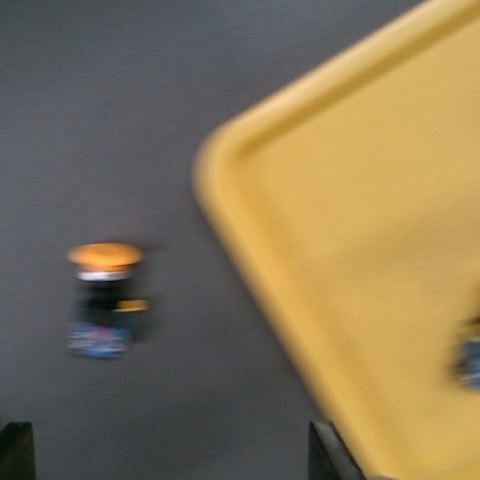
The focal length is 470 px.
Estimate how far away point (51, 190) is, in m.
0.331
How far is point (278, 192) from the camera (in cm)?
31.8
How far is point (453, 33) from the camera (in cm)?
28.6
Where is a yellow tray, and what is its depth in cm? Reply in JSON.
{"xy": [384, 198], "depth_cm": 31.4}
